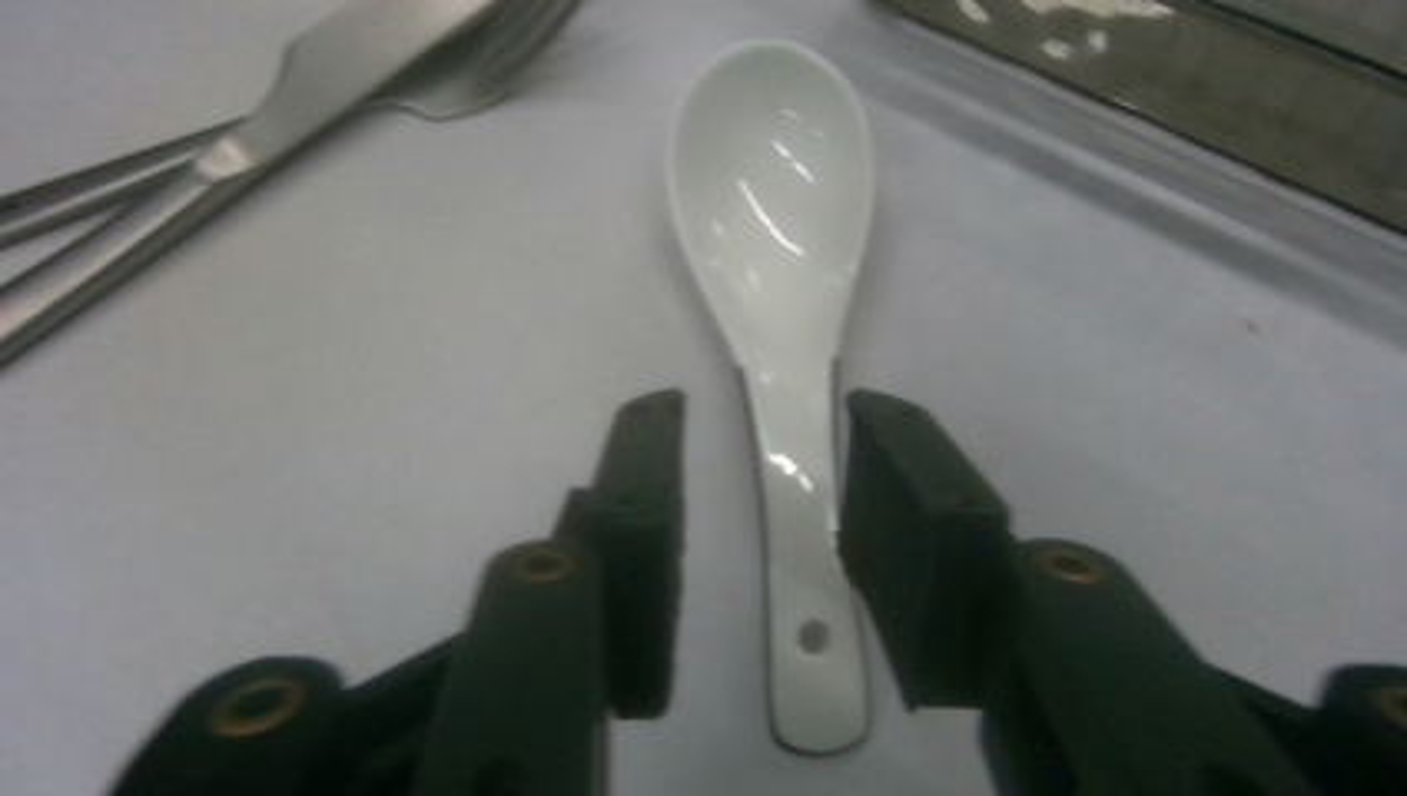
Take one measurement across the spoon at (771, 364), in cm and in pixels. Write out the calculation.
Real size ≈ 13.4 cm
Edges: (771, 44), (771, 714)
Apparent size = 714 − 44 = 670 px
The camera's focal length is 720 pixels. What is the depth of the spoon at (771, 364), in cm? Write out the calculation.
Depth = focal length × real size ÷ apparent size = 720 × 13.4 ÷ 670 = 14.4 cm
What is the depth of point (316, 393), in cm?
15.6
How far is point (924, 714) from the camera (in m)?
0.13
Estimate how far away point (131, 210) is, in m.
0.17
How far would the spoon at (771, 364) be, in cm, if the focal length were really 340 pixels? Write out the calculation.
Depth = focal length × real size ÷ apparent size = 340 × 13.4 ÷ 670 = 6.8 cm
